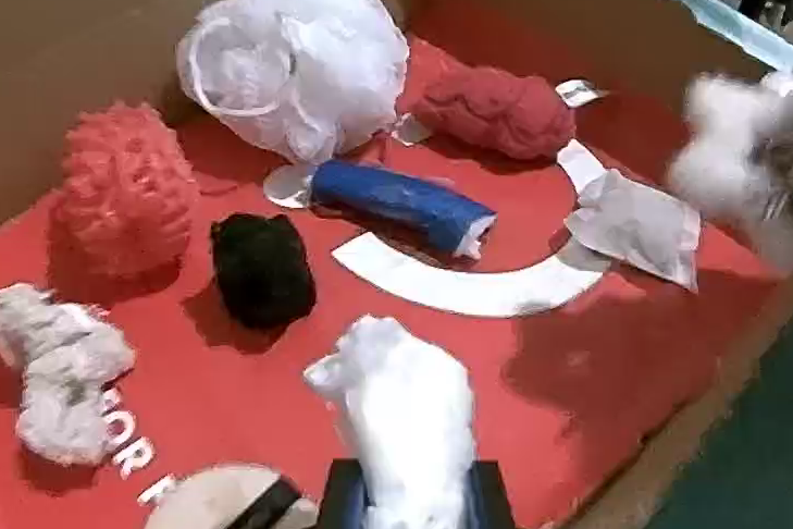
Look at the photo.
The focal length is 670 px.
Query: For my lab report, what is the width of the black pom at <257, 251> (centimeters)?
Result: 3.1
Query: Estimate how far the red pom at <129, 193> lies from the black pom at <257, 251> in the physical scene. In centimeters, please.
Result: 4.8
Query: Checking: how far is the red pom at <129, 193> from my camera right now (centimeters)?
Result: 20.4
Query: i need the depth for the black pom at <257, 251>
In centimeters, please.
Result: 20.8
